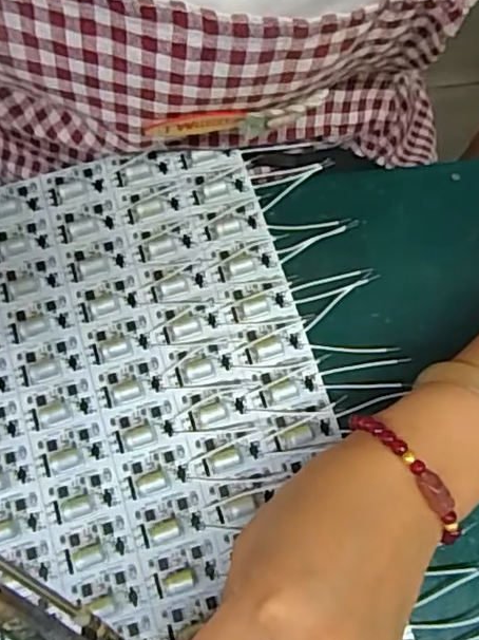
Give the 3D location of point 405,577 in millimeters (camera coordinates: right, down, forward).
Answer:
(62, 97, 229)

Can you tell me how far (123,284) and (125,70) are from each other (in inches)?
4.51

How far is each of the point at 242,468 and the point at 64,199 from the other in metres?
0.17

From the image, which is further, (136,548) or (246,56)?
(136,548)

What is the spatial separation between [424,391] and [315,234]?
0.11 meters

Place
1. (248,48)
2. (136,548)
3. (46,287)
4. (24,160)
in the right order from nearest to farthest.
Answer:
(248,48) < (136,548) < (46,287) < (24,160)

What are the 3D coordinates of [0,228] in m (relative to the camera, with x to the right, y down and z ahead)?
(-0.122, -0.045, 0.341)

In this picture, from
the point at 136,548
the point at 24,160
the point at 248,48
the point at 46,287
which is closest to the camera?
the point at 248,48

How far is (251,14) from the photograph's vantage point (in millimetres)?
217

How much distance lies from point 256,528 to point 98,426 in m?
0.10

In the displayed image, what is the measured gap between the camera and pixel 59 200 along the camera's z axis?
0.35 metres

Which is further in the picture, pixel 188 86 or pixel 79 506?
pixel 79 506

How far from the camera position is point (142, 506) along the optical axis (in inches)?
11.38

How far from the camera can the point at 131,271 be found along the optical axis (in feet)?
1.08

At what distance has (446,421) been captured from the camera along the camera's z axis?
0.797 ft

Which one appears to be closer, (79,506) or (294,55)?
(294,55)

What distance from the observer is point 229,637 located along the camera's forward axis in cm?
21.3

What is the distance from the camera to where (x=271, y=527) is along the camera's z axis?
234mm

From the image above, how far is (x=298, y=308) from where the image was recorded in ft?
1.05

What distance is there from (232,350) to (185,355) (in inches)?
0.92

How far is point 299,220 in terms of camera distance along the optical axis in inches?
13.32

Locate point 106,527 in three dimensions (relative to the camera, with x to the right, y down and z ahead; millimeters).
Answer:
(-61, 95, 287)

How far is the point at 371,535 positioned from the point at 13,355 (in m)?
0.19
